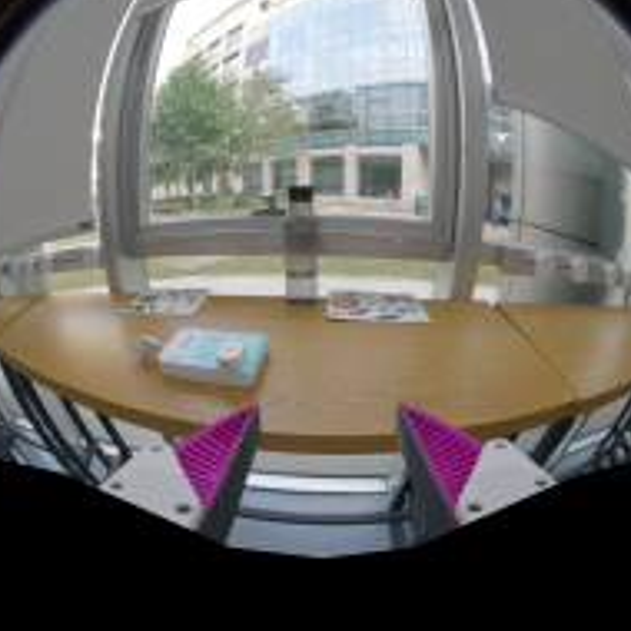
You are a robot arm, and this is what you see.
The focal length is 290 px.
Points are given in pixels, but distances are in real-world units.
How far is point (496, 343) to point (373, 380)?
roughly 271 millimetres
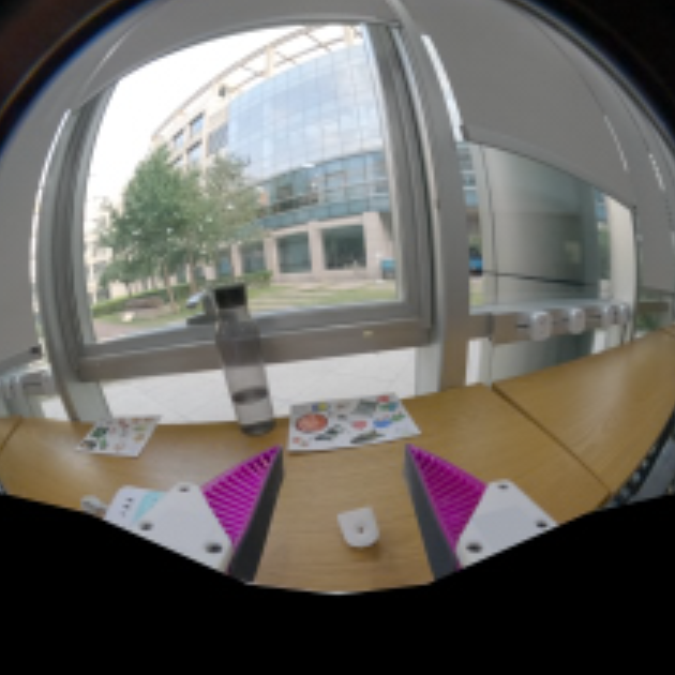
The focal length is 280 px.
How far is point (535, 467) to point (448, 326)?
roughly 314 millimetres
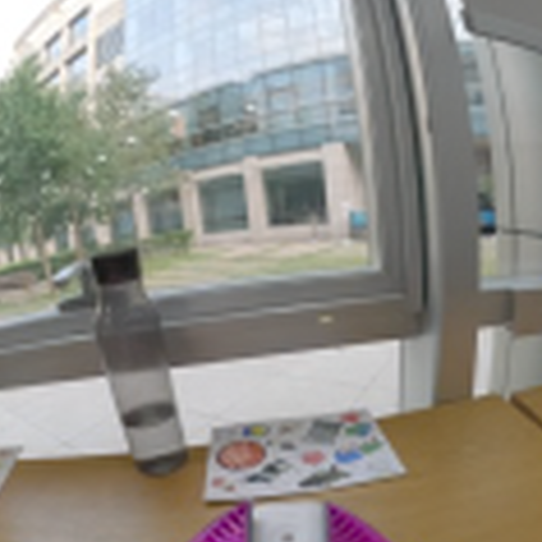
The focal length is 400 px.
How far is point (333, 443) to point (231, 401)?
roughly 753 millimetres
